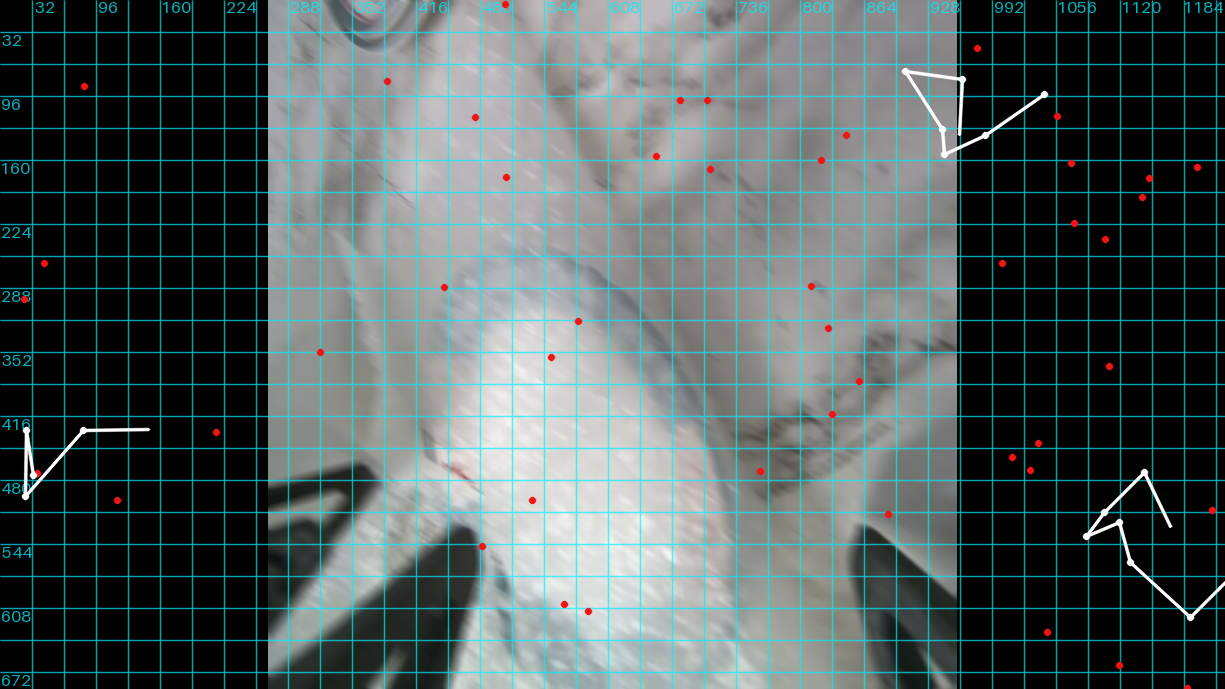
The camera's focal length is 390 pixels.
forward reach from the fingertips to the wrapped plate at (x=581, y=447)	5cm.
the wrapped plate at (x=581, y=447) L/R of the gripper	Left.
